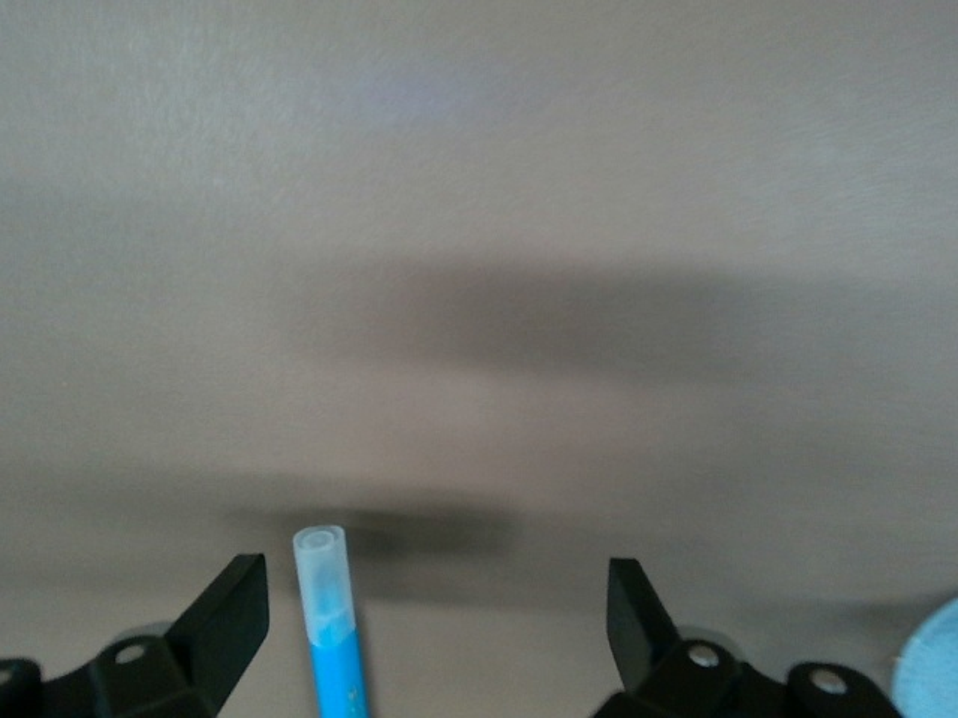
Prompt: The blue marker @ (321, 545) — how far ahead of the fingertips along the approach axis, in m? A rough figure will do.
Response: approximately 0.02 m

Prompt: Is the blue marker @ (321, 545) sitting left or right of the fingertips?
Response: left

